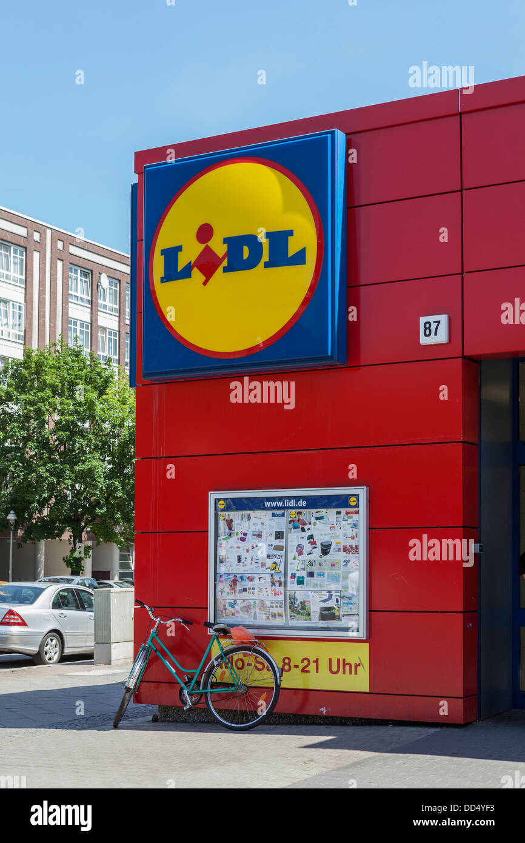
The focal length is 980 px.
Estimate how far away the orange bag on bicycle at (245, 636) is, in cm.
946.1
